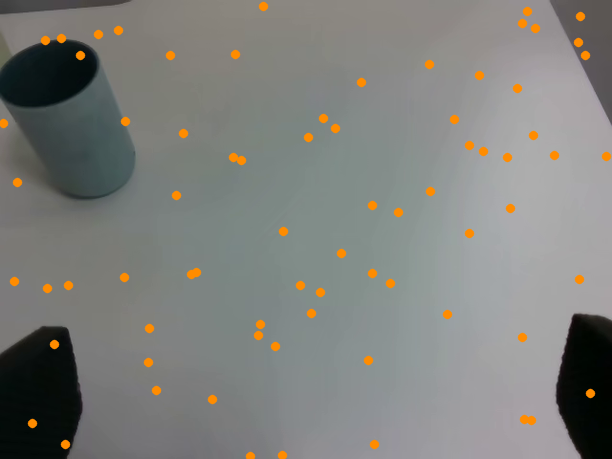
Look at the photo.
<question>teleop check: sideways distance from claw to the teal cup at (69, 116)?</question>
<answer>left 155mm</answer>
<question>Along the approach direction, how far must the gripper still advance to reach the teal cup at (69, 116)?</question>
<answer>about 277mm</answer>
